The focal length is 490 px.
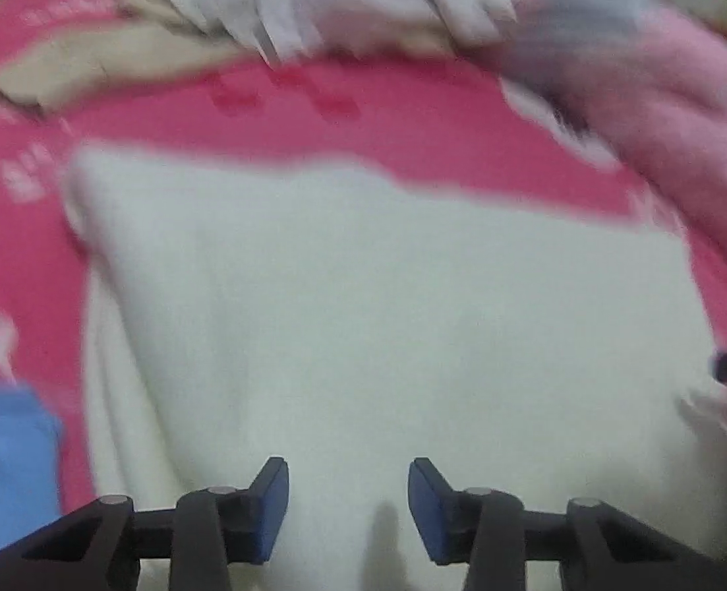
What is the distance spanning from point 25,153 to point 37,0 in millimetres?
446

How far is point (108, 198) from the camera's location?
22.2 centimetres

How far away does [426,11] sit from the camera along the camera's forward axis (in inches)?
19.91

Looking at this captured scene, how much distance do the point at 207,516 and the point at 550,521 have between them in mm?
69

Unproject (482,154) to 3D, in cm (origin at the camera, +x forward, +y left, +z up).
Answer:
(44.8, -11.3, 13.5)

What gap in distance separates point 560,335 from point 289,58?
382 millimetres

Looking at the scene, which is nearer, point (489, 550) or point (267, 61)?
point (489, 550)

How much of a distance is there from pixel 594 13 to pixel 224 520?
2.144ft

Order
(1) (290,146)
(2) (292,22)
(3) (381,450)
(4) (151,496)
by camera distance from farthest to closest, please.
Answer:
(2) (292,22)
(1) (290,146)
(3) (381,450)
(4) (151,496)

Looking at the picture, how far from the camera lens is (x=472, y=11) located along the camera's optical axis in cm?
52.7

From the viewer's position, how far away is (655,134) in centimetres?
50.1

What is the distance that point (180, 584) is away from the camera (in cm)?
6.1

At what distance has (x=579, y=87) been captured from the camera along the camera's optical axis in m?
0.558

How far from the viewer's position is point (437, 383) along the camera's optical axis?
23.9 centimetres

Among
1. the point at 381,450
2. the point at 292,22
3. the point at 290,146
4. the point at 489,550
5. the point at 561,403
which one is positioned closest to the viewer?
the point at 489,550

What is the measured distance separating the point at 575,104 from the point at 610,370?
44.7 centimetres

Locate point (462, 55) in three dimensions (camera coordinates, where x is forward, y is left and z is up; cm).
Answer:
(58.8, -13.0, 31.7)

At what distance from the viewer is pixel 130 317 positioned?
0.652 feet

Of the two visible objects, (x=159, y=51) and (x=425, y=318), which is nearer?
(x=425, y=318)

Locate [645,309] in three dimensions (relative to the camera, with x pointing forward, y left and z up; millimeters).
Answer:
(320, -207, -6)

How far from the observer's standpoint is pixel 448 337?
10.28 inches

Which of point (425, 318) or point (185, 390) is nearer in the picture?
point (185, 390)

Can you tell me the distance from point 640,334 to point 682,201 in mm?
306
